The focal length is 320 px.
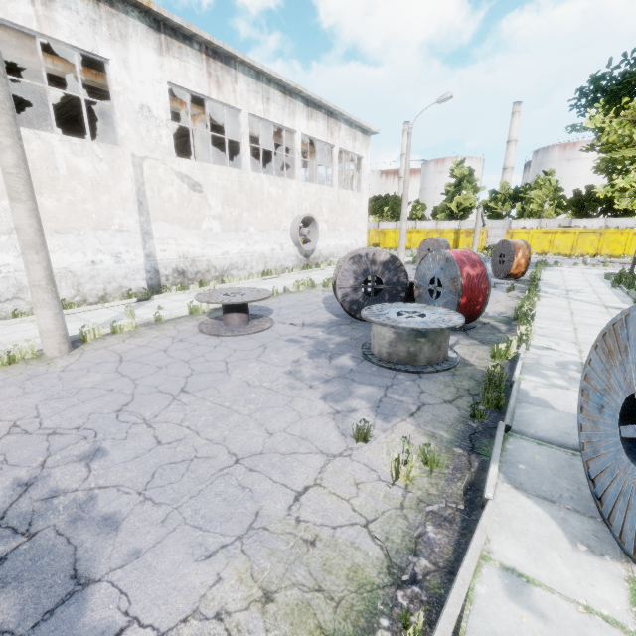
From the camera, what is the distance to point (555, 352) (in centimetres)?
702

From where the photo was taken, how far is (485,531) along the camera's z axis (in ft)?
8.87

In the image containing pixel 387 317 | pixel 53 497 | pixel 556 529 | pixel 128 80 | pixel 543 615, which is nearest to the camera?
pixel 543 615

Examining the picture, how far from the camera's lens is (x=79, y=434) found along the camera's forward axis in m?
4.20

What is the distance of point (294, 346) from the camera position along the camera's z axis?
24.2ft

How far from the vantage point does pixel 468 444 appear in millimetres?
4008

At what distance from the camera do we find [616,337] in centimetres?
300

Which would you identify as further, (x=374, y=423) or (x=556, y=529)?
(x=374, y=423)

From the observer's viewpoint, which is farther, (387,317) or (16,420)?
(387,317)

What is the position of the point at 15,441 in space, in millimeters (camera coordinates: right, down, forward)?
(-3866, 1581, 4062)

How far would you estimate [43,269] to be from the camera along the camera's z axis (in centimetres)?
637

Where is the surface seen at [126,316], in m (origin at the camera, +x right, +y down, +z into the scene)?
(-5.69, -0.04, 9.45)

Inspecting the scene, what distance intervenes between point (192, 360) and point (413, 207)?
2185 inches

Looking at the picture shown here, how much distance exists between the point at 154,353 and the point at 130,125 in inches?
366

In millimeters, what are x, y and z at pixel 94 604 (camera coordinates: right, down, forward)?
(-1614, 2074, 2301)

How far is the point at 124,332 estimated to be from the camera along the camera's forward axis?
8336mm

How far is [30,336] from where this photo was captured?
26.1 ft

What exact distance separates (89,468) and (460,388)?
5.37 metres

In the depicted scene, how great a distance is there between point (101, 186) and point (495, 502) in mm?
13533

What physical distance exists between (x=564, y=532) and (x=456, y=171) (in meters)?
47.2

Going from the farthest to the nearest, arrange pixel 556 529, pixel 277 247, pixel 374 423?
pixel 277 247 → pixel 374 423 → pixel 556 529

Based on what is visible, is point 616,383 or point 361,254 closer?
point 616,383

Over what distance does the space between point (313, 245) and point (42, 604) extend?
62.5 feet
